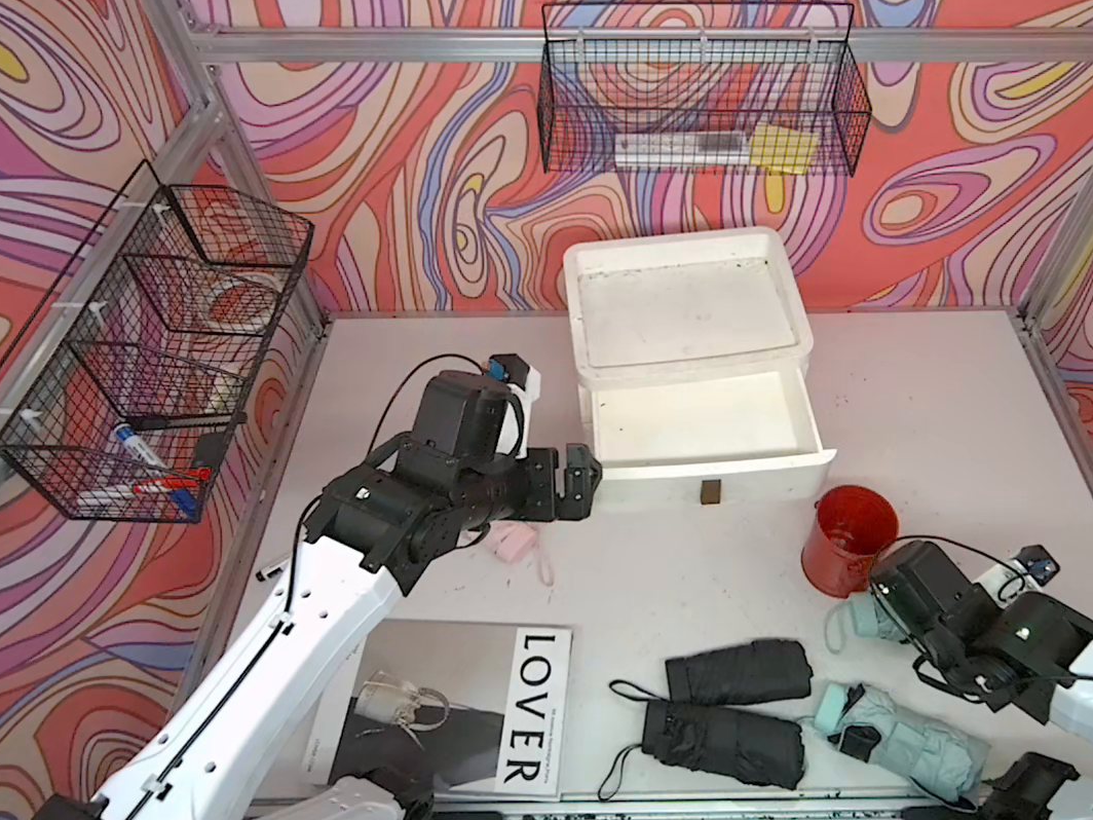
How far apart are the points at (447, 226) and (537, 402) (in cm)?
55.2
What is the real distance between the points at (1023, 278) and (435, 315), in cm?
97.0
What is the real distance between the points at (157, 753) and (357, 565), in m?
0.14
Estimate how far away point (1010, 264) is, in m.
1.21
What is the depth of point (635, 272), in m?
0.94
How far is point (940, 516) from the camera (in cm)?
99.0
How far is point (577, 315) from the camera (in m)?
0.87
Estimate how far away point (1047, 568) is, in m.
0.69
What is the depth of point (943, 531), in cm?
97.6
